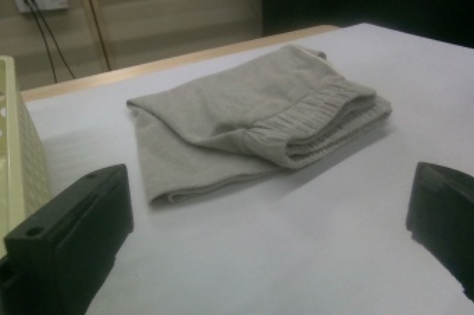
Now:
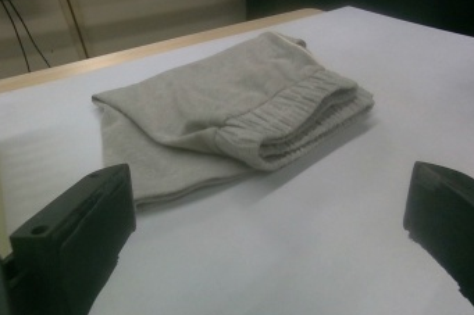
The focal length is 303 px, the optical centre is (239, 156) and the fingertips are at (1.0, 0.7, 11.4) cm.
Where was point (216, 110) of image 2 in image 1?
[243, 114]
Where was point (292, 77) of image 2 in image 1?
[314, 85]
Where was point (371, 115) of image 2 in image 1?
[389, 122]
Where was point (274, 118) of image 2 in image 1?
[298, 121]
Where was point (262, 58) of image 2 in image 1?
[284, 69]
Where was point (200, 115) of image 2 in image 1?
[229, 118]
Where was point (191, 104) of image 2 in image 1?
[219, 109]
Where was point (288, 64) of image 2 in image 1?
[309, 74]
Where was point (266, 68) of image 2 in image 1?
[288, 78]
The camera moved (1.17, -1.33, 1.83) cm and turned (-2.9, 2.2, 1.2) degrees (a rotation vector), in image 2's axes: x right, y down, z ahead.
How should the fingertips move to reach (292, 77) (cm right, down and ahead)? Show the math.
Match in image 1: (314, 85)
Lens distortion: small
Corrected for the turn = (314, 85) rotated by (2.9, -2.2, -1.2) degrees = (301, 68)
Shift in x = 301 − 292 = 9 px, too small to triangulate
Depth ≈ 28.4 cm
Right of the camera = (x − centre x) × depth / focal length = (292 − 239) × 28.4 / 303 = 5.0 cm
Down from the camera = (y − centre y) × depth / focal length = (77 − 156) × 28.4 / 303 = -7.4 cm
From the fingertips = (right, down, depth) − fingertips = (5.0, -7.4, 28.4) − (1.0, 0.7, 11.4) = (4.0, -8.1, 17.0) cm
Is that point where the fingertips would close? no
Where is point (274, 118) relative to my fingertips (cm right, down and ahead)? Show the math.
Match in image 1: (298, 121)
Lens distortion: small
Corrected for the turn = (298, 121) rotated by (2.9, -2.2, -1.2) degrees = (285, 105)
Shift in y = 105 − 118 = -13 px
Pixels from centre = 105 − 156 = -51 px
Depth = (focal length × move down − pixels from centre × move ahead) / shift = (303 × (-1.33) − (-51) × 1.83) / (-13) = (-402.99 − (-93.33)) / (-13) = -309.66 / (-13) = 23.8 cm
Right of the camera = (x − centre x) × depth / focal length = (274 − 239) × 23.8 / 303 = 2.7 cm
Down from the camera = (y − centre y) × depth / focal length = (118 − 156) × 23.8 / 303 = -3.0 cm
From the fingertips = (right, down, depth) − fingertips = (2.7, -3.0, 23.8) − (1.0, 0.7, 11.4) = (1.7, -3.7, 12.4) cm
Is that point where the fingertips would close? no
